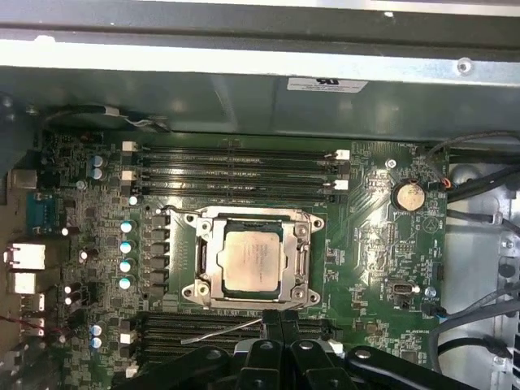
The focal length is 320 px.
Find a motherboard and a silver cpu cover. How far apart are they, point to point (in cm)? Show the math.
Motherboard: pixel (196, 231), depth ≈ 23.8 cm
Silver cpu cover: pixel (253, 251), depth ≈ 23.1 cm
Difference in the image plane ≈ 4.5 cm
Depth difference = 23.8 − 23.1 = 0.7 cm
Distance = √(difference in the image plane² + depth difference²) = √(4.5² + 0.7²) = 4.6 cm
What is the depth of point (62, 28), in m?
0.087
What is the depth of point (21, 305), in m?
0.225
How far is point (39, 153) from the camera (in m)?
0.232
